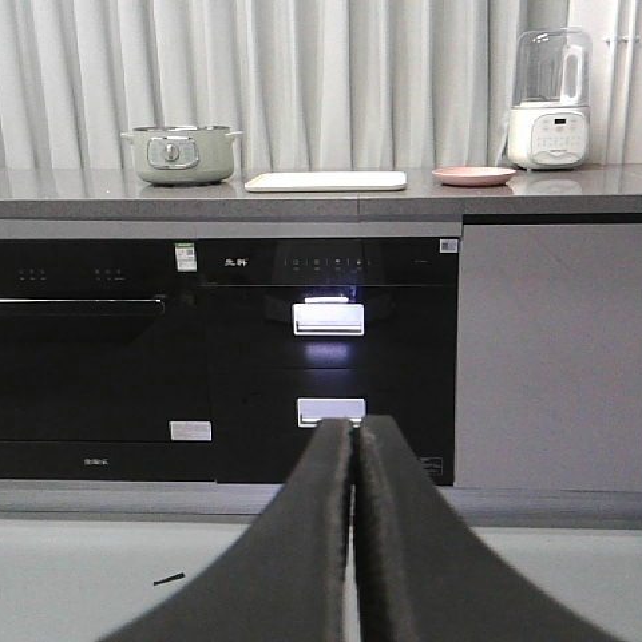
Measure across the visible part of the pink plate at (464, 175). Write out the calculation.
Physical span ≈ 17.7 cm
Endpoints: (435, 175), (512, 175)
Span in pixels = 512 - 435 = 77 px
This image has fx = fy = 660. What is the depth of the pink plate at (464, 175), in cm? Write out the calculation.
Distance = focal length * physical span / span in pixels = 660 * 17.7 / 77 = 151.7 cm
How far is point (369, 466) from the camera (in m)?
0.100
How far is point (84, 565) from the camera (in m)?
1.535
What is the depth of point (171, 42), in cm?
195.3
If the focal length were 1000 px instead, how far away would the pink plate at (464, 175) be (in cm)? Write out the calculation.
Distance = focal length * physical span / span in pixels = 1000 * 17.7 / 77 = 229.9 cm
